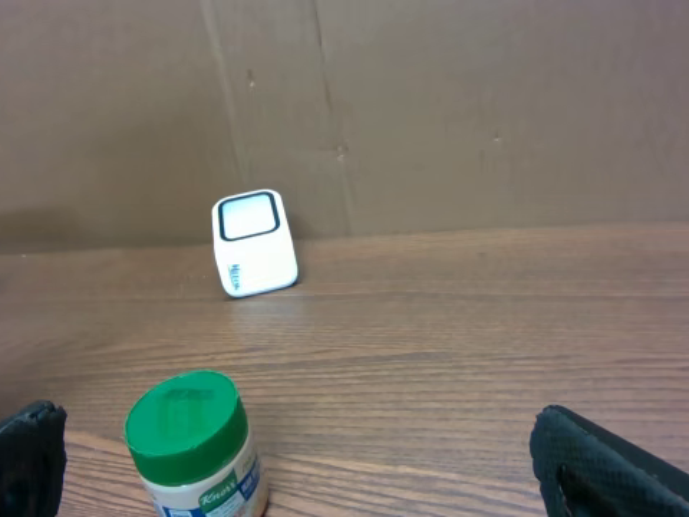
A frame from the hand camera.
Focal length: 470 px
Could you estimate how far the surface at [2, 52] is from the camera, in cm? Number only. 65.6
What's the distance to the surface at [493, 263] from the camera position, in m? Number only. 0.529
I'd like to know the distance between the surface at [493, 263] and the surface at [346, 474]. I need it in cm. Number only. 30.8
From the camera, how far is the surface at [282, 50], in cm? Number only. 56.4
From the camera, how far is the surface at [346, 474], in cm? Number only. 30.5
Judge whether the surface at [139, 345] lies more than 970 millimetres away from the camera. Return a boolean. False
